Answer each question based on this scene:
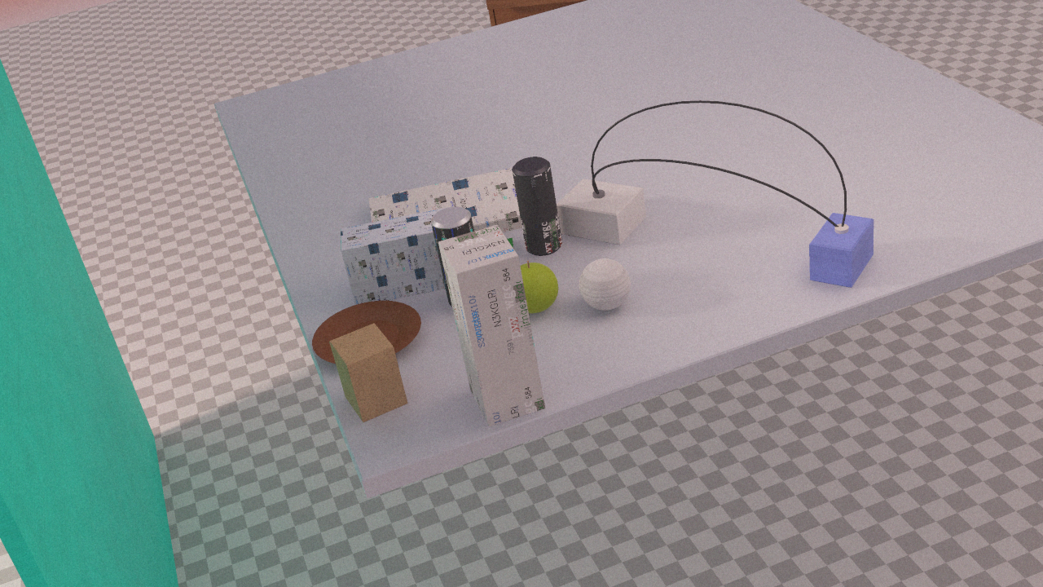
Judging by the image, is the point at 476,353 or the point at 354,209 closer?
the point at 476,353

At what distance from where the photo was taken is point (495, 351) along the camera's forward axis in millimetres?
1353

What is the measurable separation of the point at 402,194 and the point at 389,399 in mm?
520

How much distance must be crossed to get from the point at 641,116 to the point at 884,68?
424 mm

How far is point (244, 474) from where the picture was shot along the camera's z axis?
254.4 centimetres

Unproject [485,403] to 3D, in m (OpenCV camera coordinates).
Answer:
(-0.042, 0.127, 1.384)

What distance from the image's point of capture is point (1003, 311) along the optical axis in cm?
262.0

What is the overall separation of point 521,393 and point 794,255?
45.6cm

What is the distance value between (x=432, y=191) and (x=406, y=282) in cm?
26.4

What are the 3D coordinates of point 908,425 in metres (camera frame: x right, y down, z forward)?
(0.758, 0.258, 2.363)

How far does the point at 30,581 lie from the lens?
4.126 ft

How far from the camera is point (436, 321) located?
160.6cm

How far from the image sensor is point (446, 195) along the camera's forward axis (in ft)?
6.099

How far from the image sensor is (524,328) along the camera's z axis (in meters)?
1.350

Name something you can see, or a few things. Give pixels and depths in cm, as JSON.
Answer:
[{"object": "box", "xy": [493, 324], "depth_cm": 133.4}]

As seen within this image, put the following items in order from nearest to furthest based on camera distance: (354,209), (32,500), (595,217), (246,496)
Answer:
(32,500), (595,217), (354,209), (246,496)

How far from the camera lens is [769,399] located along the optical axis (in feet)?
8.178

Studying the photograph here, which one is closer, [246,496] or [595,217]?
[595,217]
